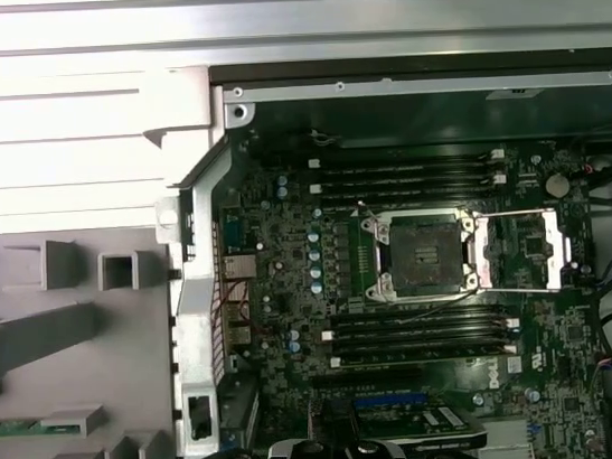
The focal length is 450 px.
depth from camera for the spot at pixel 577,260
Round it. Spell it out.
thirty-seven centimetres
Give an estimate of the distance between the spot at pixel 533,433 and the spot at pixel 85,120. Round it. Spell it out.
forty-six centimetres
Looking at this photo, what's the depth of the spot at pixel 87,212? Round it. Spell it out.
thirty-eight centimetres
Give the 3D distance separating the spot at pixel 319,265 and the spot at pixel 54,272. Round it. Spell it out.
twenty-one centimetres
